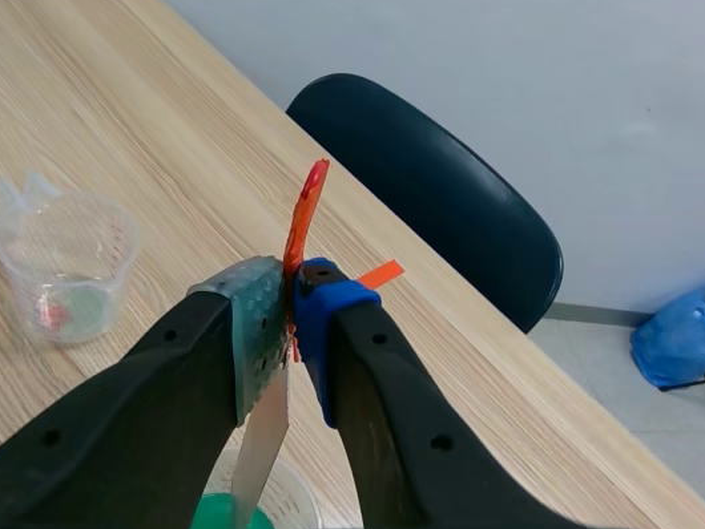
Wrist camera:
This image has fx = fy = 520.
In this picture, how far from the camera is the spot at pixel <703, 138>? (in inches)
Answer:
About 50.3 in
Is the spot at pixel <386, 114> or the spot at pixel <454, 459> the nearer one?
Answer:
The spot at pixel <454, 459>
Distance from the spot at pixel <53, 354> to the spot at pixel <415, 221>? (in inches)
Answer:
About 17.4 in
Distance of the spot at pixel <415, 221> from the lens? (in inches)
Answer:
About 26.6 in
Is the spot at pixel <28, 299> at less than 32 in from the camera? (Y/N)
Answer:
Y
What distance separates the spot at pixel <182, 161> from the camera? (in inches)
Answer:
About 22.7 in
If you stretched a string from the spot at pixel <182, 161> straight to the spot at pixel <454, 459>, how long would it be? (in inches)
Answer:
About 22.5 in
